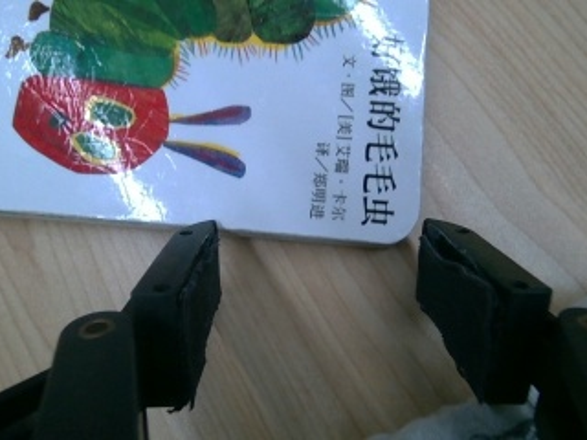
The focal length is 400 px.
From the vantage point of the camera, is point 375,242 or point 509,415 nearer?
point 509,415

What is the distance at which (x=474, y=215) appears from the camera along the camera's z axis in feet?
0.367

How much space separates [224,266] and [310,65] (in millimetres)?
63

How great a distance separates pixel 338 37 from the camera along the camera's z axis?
4.60 inches

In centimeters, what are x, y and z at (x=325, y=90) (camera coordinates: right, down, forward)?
(0.9, -3.7, 11.4)

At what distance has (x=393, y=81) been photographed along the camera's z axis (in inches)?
4.50

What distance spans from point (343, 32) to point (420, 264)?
0.238 feet

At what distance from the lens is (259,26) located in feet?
0.388

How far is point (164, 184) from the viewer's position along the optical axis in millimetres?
112

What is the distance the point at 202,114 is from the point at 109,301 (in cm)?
5.9

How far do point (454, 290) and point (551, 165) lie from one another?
64 mm

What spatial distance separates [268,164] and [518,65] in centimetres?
8.0

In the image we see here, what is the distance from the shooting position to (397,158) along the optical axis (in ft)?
0.360

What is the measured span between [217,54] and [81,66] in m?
0.042

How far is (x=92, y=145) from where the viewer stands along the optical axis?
0.375 ft

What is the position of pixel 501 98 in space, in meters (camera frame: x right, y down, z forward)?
(0.061, -0.036, 0.118)

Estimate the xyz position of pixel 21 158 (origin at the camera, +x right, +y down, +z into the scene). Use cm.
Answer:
(-8.0, -1.8, 11.4)

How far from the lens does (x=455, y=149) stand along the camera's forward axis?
0.115 metres

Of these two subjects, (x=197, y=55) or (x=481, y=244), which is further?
(x=197, y=55)

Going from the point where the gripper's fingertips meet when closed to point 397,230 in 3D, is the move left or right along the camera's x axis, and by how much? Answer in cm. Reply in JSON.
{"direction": "right", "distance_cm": 2.1}

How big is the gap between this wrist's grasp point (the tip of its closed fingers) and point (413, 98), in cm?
4.9

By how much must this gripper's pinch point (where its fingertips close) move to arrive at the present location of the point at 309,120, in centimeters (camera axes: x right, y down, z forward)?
(-0.2, -3.5, 0.0)

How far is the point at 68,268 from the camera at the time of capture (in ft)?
0.368

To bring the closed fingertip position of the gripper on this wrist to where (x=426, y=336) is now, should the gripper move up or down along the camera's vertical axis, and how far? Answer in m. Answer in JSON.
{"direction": "down", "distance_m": 0.025}

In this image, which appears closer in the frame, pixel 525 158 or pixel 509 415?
pixel 509 415
